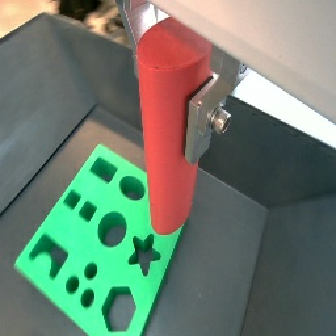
Q: Between point [27, 304] and the star cutout at [145, 253], what's the distance, in meters?
A: Approx. 0.218 m.
Q: For this image, is point [25, 286] less than 0.7 m away from the camera?
A: Yes.
Q: what's the real distance point [246, 193] to point [132, 143]
Answer in meters.
A: Approx. 0.291 m.
